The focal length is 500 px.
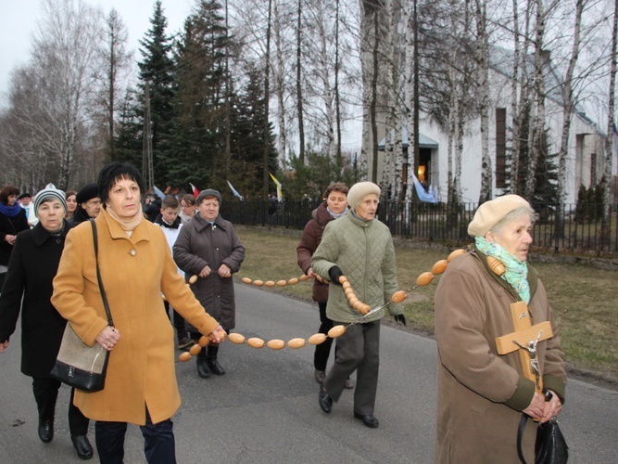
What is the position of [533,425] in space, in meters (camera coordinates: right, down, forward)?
(1.04, 0.90, 2.35)

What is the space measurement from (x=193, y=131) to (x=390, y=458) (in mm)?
33706

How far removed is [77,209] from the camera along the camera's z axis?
497 cm

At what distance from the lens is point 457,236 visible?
15.0m

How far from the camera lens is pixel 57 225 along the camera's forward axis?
3818mm

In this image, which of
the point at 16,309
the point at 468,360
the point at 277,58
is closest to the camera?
the point at 468,360

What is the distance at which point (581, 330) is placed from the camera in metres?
6.94

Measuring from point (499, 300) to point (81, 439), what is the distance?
3227 millimetres

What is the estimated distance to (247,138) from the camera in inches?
1445

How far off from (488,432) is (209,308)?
3.55m

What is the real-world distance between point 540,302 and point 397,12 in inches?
1002

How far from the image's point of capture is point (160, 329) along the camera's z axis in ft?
9.34

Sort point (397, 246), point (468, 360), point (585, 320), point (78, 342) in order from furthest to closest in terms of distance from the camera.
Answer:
point (397, 246) > point (585, 320) > point (78, 342) > point (468, 360)

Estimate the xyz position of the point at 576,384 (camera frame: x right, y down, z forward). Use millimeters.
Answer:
(2745, 1564, 5207)

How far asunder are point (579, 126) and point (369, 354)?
37571 mm

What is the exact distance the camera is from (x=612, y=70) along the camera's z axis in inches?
606

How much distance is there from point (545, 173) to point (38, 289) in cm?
2477

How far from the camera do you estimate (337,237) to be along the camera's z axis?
428 cm

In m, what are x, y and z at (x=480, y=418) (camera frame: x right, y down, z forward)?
(0.78, 0.86, 2.31)

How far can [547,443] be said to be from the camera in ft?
7.62

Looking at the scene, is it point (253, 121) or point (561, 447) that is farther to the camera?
point (253, 121)

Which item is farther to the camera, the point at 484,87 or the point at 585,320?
the point at 484,87

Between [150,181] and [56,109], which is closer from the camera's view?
[150,181]
